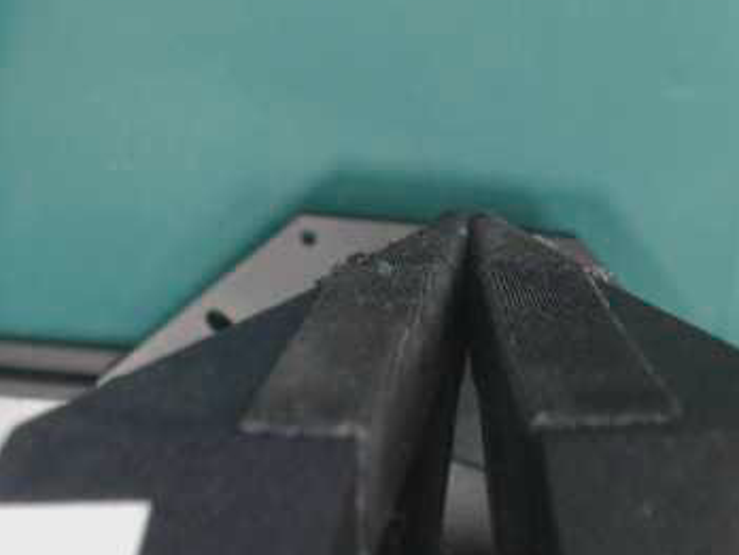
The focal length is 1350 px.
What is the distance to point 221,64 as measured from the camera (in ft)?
1.370

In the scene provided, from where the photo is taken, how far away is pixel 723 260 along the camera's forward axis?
433mm

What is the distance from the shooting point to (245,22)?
413mm

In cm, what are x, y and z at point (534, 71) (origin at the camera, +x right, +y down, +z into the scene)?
(5.1, -6.4, 41.4)

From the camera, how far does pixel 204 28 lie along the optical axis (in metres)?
0.414

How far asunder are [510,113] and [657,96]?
0.046 metres

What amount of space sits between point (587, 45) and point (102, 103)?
151 mm

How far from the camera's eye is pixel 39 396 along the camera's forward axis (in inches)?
17.88

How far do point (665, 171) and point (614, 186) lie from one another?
0.66 inches

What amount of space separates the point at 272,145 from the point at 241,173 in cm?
1.4

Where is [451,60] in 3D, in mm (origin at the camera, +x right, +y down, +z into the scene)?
(25, -67, 414)

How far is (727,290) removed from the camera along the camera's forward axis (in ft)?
1.432

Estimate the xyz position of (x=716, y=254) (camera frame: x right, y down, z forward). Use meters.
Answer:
(0.112, -0.007, 0.433)

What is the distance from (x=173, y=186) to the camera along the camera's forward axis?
43.2 cm

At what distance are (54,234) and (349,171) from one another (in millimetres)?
97

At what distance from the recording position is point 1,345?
1.479 ft

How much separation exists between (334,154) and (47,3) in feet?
0.323

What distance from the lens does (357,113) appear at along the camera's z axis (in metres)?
0.421
